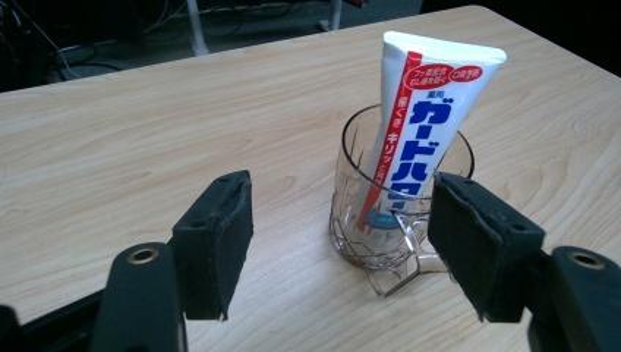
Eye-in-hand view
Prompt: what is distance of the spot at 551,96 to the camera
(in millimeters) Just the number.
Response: 412

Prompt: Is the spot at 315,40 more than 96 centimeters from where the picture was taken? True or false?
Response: false

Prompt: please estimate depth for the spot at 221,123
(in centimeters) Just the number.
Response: 33.4

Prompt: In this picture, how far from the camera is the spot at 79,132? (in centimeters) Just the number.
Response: 31.0

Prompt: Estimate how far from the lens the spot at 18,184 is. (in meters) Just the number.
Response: 0.268

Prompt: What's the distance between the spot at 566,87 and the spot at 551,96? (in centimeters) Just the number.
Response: 4.0

